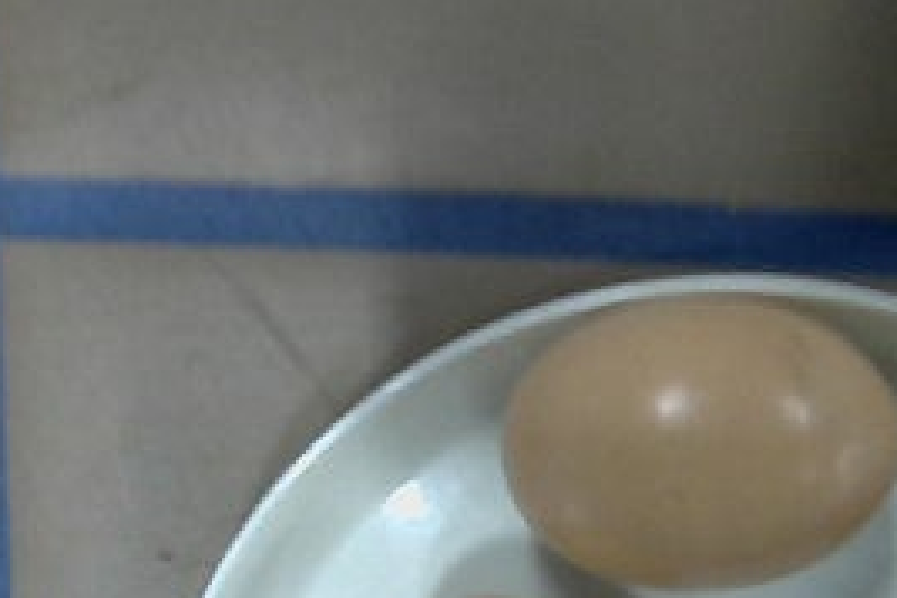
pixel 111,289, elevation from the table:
0.00 m
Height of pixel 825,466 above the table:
0.03 m
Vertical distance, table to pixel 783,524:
0.03 m
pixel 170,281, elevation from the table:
0.00 m
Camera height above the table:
0.25 m
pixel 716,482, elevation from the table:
0.03 m
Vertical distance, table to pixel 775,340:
0.03 m
